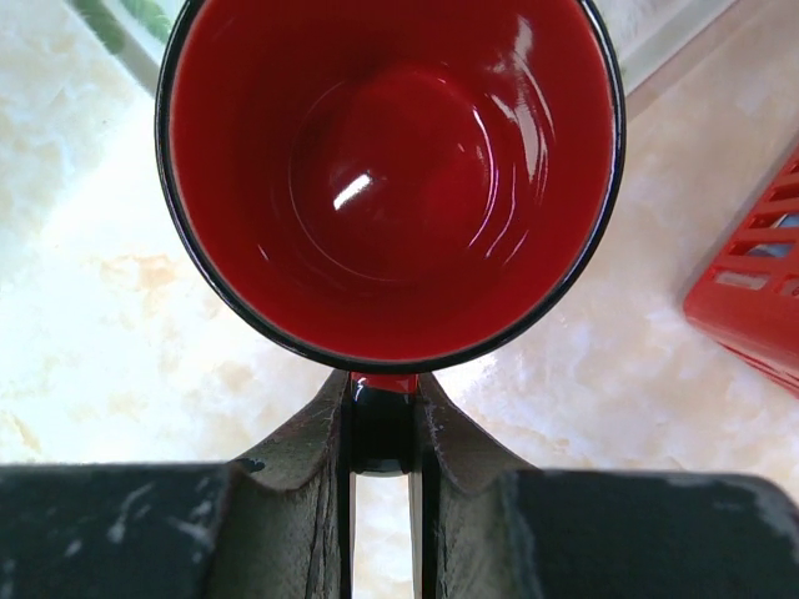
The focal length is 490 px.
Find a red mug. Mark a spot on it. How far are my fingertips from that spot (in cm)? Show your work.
Where the fingertips would meet: at (387, 370), depth ≈ 14.9 cm
Red mug: at (437, 211), depth ≈ 14.5 cm
Forward = object depth - fingertip depth = 14.5 - 14.9 = -0.4 cm
Right of the fingertips ≈ 1.5 cm
Down from the fingertips ≈ -4.7 cm
Total distance = √(forward² + right² + down²) = √((-0.4)² + 1.5² + (-4.7)²) = 4.9 cm
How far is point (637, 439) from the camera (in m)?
0.250
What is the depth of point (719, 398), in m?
0.247
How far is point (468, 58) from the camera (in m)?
0.126
